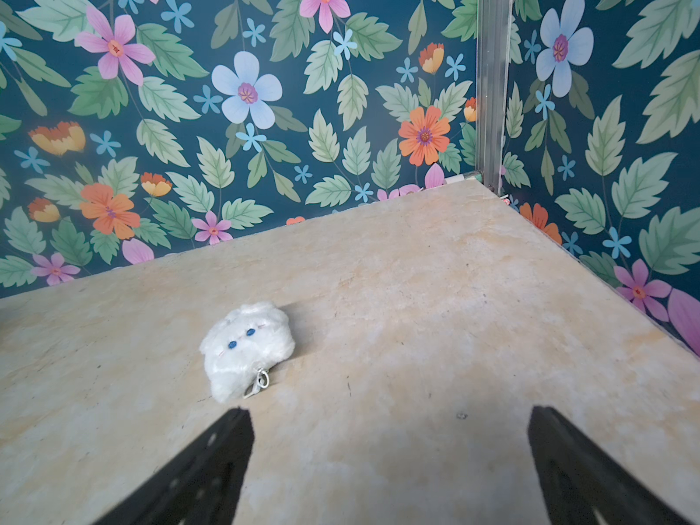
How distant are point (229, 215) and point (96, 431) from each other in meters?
0.31

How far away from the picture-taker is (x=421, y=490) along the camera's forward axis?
173mm

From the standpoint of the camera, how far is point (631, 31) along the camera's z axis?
223 millimetres

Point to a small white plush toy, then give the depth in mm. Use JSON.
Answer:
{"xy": [247, 346], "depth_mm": 244}

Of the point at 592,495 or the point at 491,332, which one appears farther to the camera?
the point at 491,332

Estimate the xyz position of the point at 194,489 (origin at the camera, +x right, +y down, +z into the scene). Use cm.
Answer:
(-3.6, 5.1, 7.5)

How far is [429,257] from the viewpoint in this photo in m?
0.34

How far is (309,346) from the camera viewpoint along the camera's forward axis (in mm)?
277

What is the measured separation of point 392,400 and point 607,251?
262 millimetres

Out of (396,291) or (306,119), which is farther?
(306,119)

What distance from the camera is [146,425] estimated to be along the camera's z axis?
253 millimetres

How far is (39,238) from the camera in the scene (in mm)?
485

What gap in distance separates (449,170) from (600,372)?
14.69 inches

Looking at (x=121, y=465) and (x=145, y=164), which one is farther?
(x=145, y=164)

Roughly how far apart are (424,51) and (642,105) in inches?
11.04

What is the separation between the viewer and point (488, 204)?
41.5cm

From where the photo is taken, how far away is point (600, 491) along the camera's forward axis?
6.1cm

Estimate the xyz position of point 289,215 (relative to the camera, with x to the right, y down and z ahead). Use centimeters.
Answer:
(-9.8, -7.4, 50.6)
